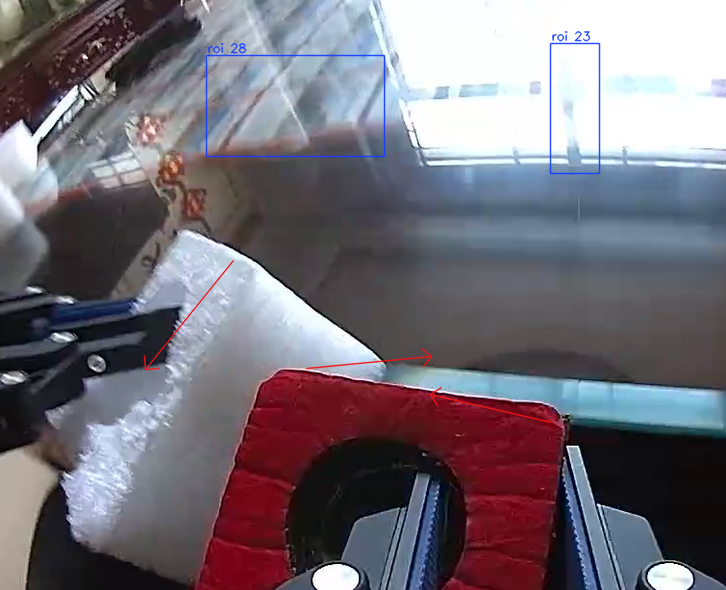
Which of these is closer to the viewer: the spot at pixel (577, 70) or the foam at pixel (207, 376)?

The foam at pixel (207, 376)

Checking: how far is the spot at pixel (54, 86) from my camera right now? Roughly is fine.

Approx. 1616 mm

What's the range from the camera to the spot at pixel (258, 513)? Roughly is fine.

Approx. 112 mm

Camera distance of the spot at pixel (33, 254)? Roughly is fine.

Approx. 408 mm

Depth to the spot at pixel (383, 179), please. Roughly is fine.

Approx. 299 mm

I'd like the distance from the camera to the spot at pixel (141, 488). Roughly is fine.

Approx. 140 mm

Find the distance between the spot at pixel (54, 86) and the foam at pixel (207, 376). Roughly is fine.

Approx. 1873 mm

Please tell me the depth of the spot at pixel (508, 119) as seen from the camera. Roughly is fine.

Approx. 302 mm

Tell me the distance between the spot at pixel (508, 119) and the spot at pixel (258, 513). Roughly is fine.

Approx. 254 mm

